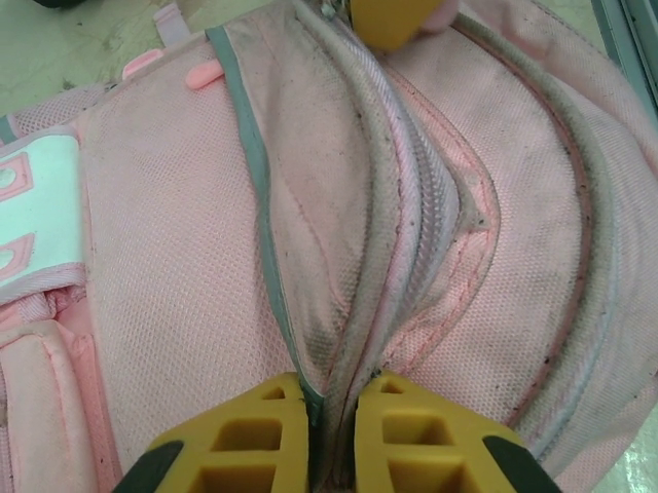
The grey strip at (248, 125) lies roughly 0.107 meters from the fingertips.
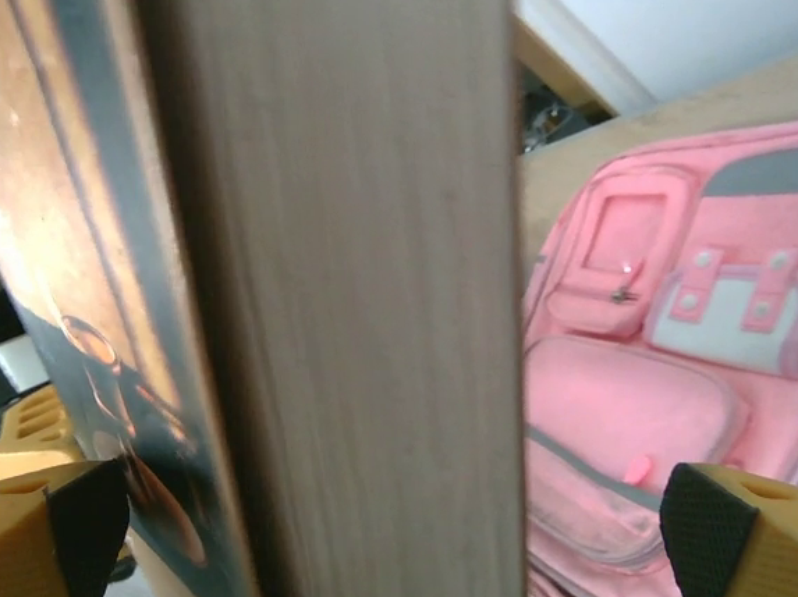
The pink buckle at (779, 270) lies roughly 0.348 meters from the fingertips.
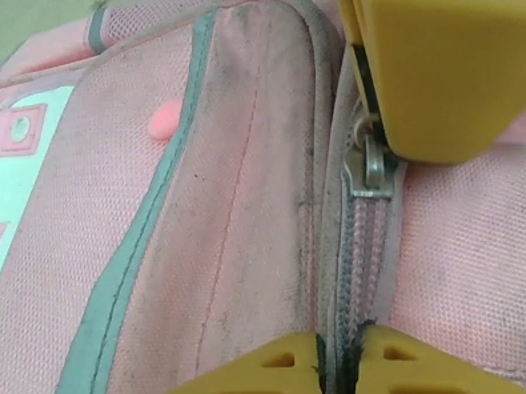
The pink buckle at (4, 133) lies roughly 0.223 meters from the fingertips.
